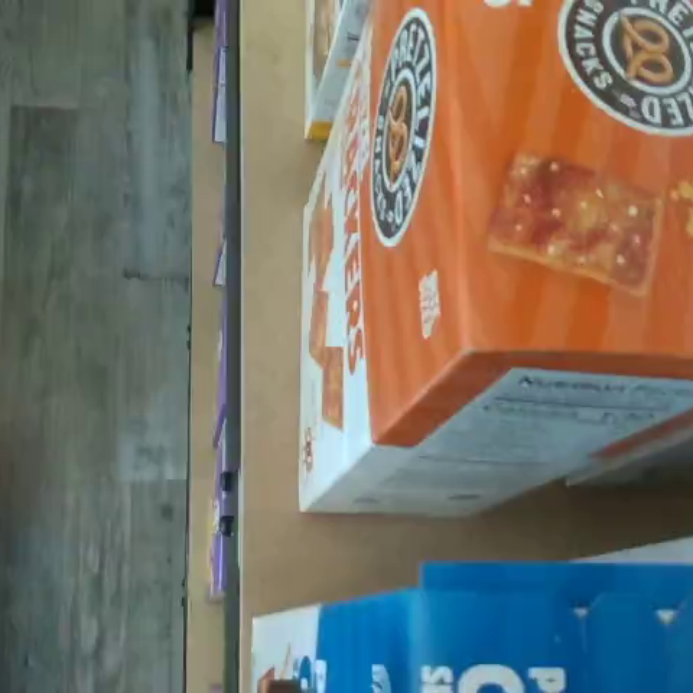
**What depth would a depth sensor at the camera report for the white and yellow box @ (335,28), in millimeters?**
The camera is 341 mm from the white and yellow box @ (335,28).

